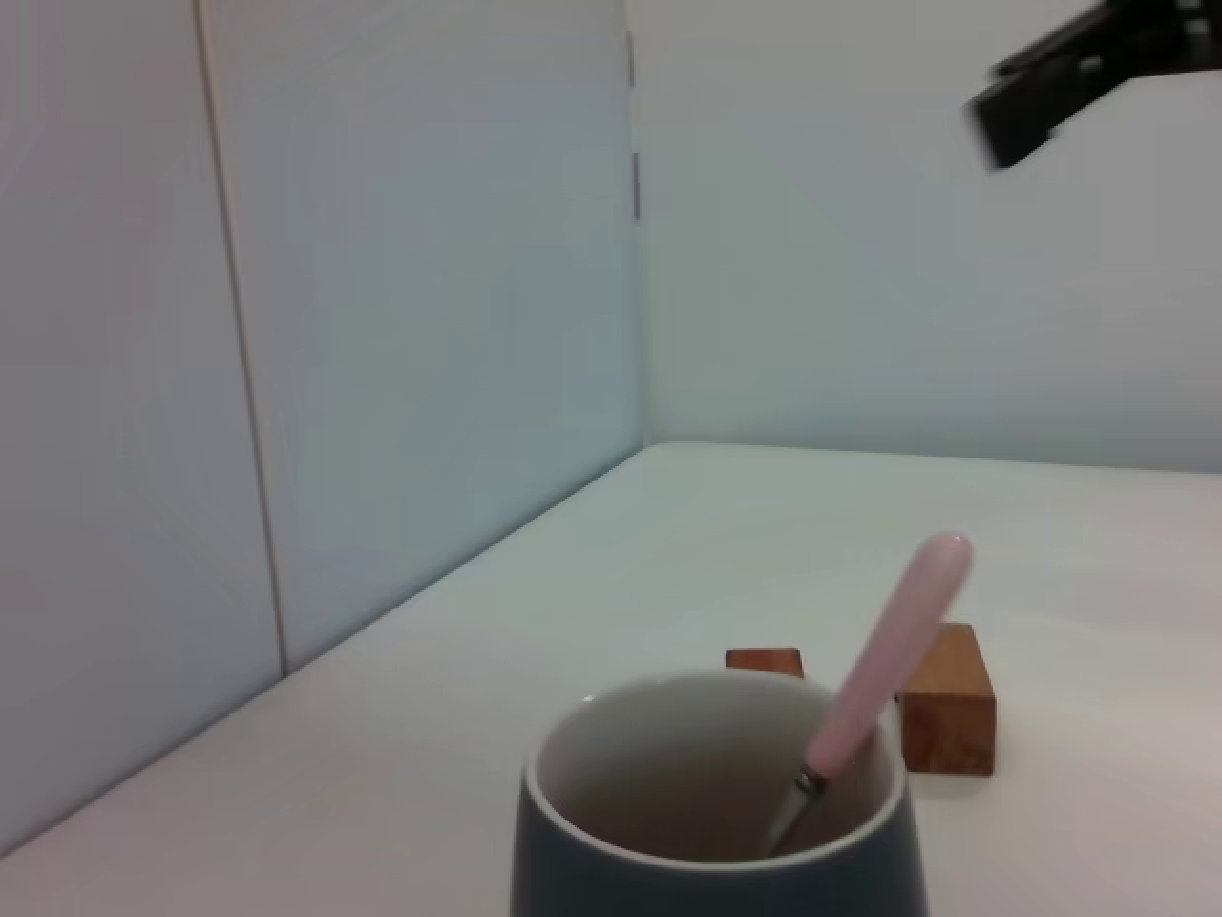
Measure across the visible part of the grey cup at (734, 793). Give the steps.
Real span ≈ 7.4 cm
Endpoints: (522, 793), (907, 793)
Apparent span = 907 − 522 = 385 px
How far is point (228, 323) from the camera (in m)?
0.451
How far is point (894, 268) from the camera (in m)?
0.751
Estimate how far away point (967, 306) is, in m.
0.743
